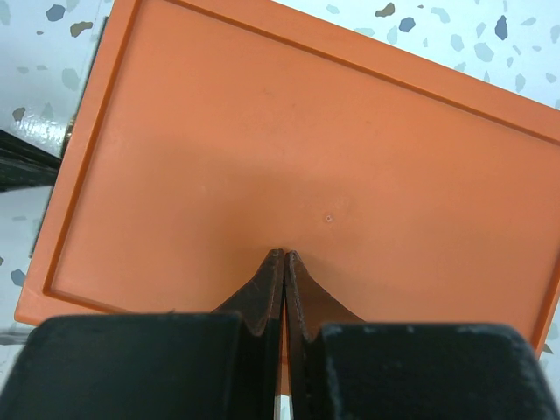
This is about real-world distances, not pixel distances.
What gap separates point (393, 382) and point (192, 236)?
12.9 cm

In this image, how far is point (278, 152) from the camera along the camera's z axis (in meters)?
0.150

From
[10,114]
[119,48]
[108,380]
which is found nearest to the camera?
[108,380]

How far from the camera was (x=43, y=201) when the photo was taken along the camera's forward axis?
28.0cm

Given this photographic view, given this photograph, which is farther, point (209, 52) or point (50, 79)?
point (50, 79)

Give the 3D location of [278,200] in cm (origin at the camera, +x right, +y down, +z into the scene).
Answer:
(-0.4, -0.6, 15.1)

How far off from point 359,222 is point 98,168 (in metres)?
0.114

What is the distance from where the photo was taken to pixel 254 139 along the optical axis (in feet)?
0.490

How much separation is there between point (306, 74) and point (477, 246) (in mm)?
111

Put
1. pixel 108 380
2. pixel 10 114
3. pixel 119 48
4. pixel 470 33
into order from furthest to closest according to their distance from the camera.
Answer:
1. pixel 470 33
2. pixel 10 114
3. pixel 119 48
4. pixel 108 380

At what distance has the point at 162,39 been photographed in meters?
0.144

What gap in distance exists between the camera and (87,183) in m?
0.143

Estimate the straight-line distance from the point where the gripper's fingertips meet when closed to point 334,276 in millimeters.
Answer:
25

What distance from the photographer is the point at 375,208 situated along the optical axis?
155mm

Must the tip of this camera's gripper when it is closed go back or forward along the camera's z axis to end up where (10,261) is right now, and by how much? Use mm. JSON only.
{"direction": "forward", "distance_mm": 130}

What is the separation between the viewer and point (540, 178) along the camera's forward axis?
0.528ft

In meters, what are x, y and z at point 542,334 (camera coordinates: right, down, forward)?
(0.120, 0.056, 0.160)

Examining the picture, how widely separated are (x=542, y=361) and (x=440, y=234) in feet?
0.888

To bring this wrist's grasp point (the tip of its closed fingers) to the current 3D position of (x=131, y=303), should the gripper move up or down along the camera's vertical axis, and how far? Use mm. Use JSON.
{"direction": "down", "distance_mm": 20}

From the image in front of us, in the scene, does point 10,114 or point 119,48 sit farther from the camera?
point 10,114

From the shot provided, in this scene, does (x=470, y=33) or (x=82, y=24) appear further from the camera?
(x=470, y=33)

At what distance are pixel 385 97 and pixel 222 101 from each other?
0.072 meters

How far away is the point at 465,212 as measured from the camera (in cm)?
15.9

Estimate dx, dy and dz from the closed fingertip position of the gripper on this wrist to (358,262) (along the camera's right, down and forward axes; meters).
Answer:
(0.033, 0.003, 0.006)

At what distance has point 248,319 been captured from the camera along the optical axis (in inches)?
3.00

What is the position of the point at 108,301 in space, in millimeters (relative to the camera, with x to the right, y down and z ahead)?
(-76, 37, 146)

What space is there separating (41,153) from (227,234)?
0.474 feet
